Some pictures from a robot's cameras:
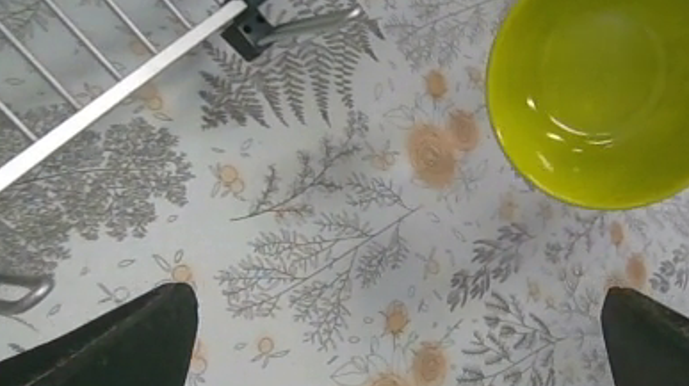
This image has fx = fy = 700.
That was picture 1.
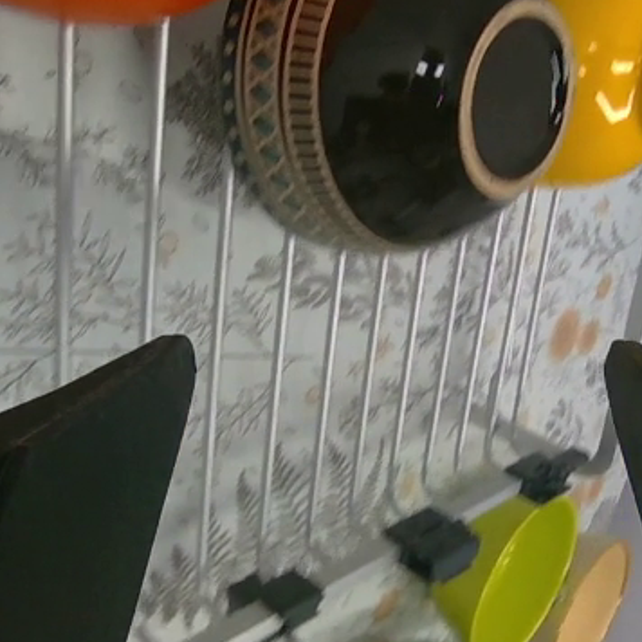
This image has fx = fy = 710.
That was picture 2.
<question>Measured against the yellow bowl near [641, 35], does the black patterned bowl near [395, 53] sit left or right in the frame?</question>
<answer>left</answer>
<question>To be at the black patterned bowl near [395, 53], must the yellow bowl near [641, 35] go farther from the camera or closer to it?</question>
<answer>closer</answer>
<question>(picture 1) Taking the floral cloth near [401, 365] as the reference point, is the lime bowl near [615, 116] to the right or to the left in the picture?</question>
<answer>right</answer>
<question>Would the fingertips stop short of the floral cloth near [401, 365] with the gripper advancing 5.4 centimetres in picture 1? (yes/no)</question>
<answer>yes</answer>
